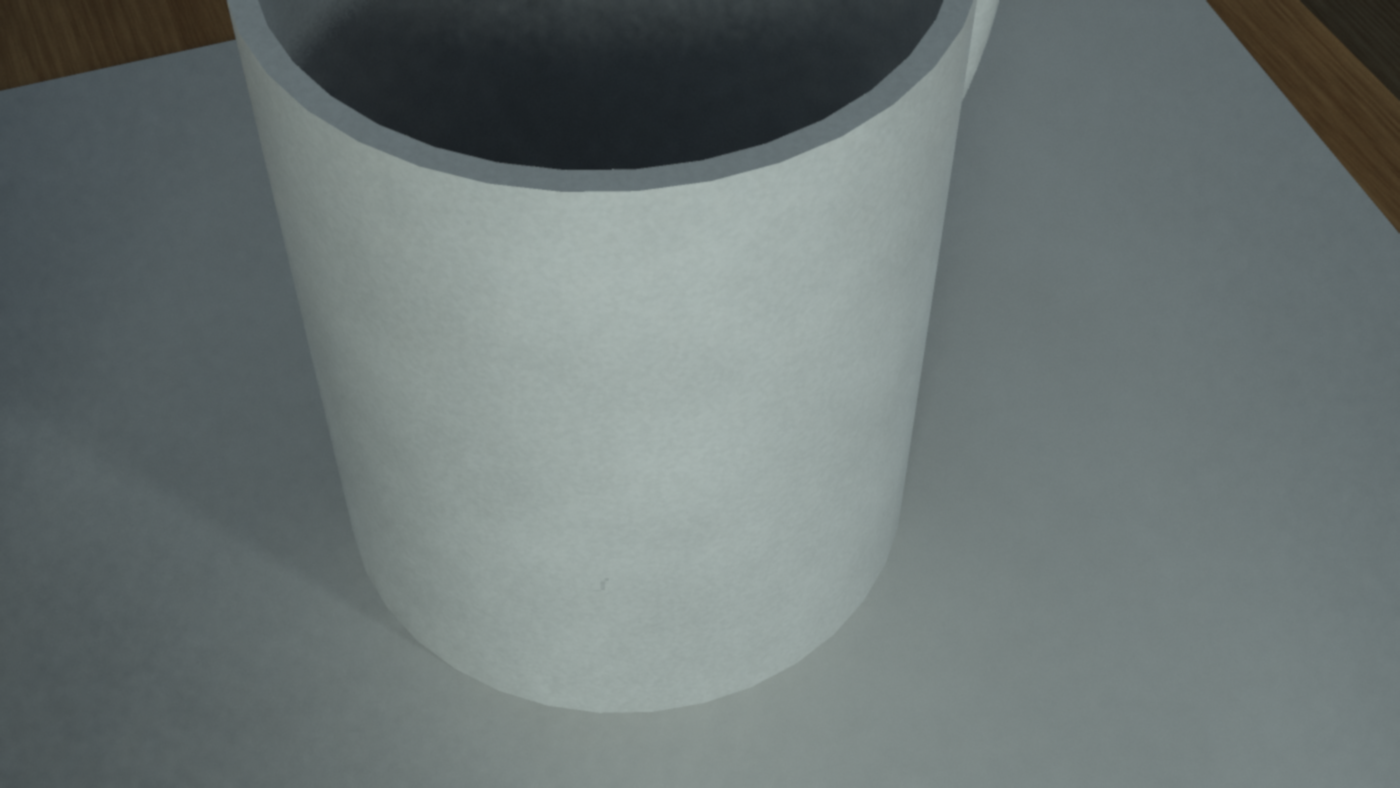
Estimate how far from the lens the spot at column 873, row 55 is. 9.6 inches
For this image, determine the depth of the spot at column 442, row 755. 9.9 inches
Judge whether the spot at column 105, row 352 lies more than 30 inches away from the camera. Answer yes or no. No
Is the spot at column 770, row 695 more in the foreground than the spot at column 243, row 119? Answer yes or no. Yes
